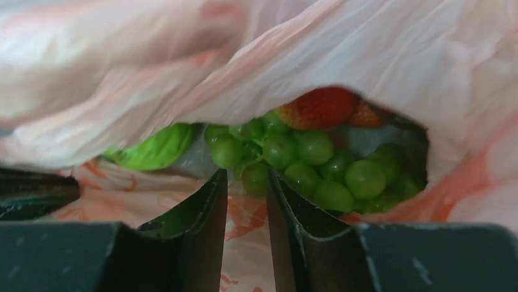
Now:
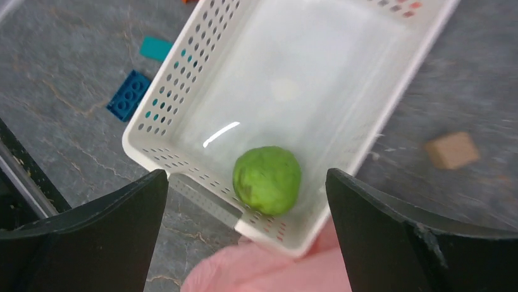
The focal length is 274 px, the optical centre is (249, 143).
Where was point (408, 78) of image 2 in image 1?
out of view
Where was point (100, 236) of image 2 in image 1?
on the gripper
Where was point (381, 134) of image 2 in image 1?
out of view
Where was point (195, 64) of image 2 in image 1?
out of view
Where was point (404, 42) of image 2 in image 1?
out of view
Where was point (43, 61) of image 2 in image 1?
out of view
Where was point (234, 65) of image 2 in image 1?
out of view
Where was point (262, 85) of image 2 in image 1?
out of view
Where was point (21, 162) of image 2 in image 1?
out of view
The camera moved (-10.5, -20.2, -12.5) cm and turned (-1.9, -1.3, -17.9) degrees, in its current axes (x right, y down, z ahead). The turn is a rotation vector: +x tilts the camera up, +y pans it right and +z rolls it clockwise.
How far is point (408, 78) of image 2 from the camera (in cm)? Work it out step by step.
Same point in image 1: out of view, so can't triangulate
Depth ≈ 22.8 cm
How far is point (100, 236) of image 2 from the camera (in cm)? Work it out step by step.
Same point in image 1: it moves with the camera, so can't triangulate
Depth ≈ 8.3 cm
